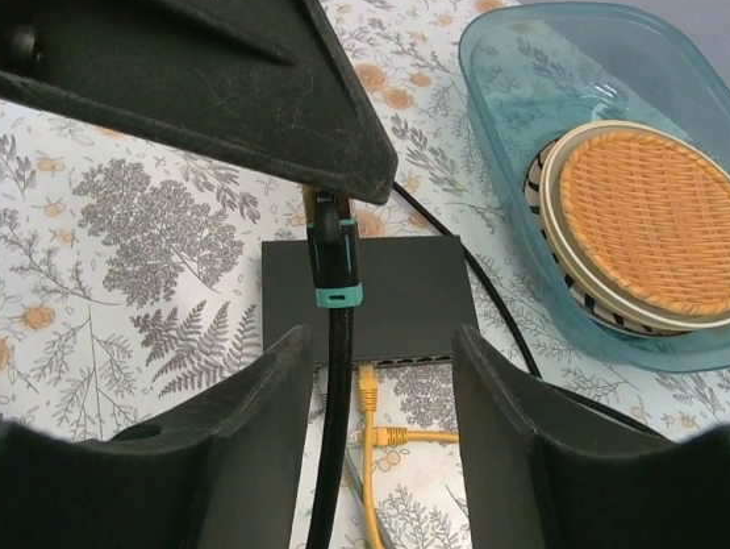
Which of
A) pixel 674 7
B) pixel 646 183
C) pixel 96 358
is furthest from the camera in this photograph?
pixel 674 7

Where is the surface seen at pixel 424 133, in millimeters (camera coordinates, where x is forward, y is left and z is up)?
(499, -58, 137)

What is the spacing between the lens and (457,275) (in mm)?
402

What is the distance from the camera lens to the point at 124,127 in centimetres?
9.4

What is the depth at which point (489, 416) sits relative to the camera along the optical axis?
3.56 inches

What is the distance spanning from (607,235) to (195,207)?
1.105 feet

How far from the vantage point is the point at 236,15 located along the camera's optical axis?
98 millimetres

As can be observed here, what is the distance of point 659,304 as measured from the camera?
0.366 meters

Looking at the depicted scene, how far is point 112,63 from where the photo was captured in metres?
0.092

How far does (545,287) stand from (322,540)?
32.5 centimetres

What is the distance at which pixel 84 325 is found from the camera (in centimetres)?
38.1

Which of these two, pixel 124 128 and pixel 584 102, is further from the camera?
pixel 584 102

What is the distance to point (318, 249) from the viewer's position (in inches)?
4.97

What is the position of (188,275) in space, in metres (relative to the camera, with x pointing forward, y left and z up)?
(0.407, 0.136, -0.001)

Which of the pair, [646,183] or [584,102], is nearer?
[646,183]

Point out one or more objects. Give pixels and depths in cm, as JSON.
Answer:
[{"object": "plug", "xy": [336, 260], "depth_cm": 12.7}, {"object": "switch", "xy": [407, 295], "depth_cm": 39.0}]

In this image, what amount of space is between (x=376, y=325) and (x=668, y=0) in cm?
45.4

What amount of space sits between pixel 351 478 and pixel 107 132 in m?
0.359
